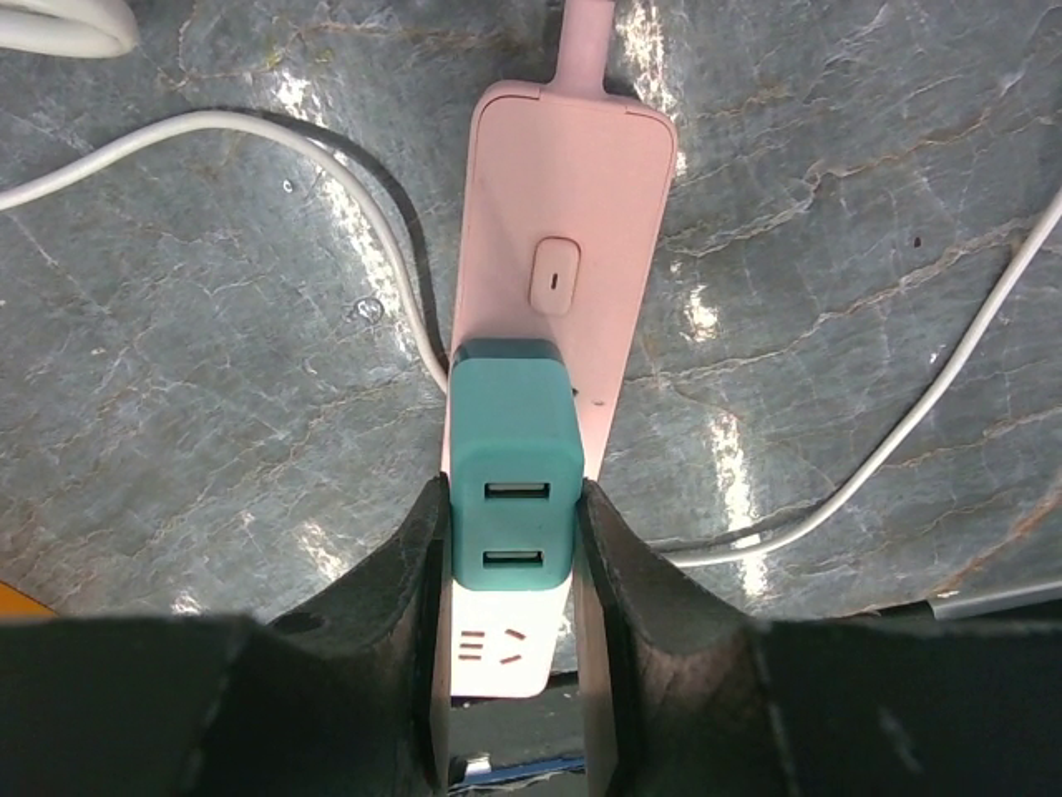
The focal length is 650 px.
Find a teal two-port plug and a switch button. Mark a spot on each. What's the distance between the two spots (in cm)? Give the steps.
Teal two-port plug: at (515, 424), depth ≈ 12.6 cm
Switch button: at (555, 269), depth ≈ 14.3 cm
Gap across the image ≈ 3.4 cm
Depth gap = 14.3 - 12.6 = 1.7 cm
Straight-line distance = sqrt(gap across the image^2 + depth gap^2) = sqrt(3.4^2 + 1.7^2) = 3.8 cm
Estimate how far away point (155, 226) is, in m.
0.169
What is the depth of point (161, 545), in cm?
23.4
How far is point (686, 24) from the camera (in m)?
0.146
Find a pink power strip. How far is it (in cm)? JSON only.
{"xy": [569, 158], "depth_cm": 13.3}
